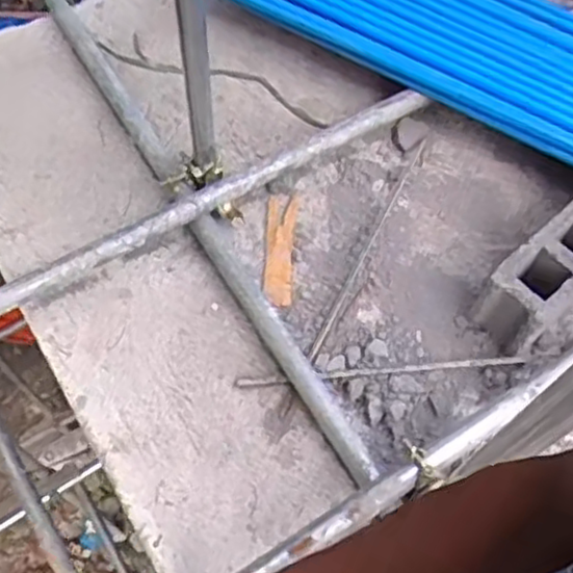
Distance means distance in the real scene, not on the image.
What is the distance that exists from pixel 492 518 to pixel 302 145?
1.19 m

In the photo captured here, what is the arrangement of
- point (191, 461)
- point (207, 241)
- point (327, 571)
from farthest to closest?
1. point (207, 241)
2. point (191, 461)
3. point (327, 571)

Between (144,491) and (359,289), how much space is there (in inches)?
22.04

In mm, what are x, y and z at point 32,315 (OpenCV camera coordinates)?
(-488, 55, 1406)

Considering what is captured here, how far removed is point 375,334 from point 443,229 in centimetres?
29.2

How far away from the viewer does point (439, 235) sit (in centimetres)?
154.5

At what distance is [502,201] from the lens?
1587 mm

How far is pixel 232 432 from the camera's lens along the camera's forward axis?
1.34 metres

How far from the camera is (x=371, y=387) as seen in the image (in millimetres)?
1369

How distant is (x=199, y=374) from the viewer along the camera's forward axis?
138.1 cm

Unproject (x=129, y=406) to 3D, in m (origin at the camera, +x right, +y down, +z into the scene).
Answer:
(-0.288, 0.218, 1.349)

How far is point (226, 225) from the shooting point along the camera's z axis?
1484mm

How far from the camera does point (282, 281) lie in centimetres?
146.4

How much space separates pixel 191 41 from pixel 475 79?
2.102ft

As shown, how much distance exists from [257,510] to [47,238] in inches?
26.86

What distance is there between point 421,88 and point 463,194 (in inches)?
9.65

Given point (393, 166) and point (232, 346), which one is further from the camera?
point (393, 166)

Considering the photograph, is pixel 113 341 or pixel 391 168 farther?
pixel 391 168

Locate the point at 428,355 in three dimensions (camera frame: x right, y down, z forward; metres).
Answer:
(0.273, 0.131, 1.411)

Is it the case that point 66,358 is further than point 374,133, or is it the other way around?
point 374,133

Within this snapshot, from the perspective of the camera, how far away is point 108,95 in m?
1.57

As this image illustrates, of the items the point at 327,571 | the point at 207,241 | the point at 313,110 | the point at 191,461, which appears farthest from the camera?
the point at 313,110

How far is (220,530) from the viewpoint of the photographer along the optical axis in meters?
1.27
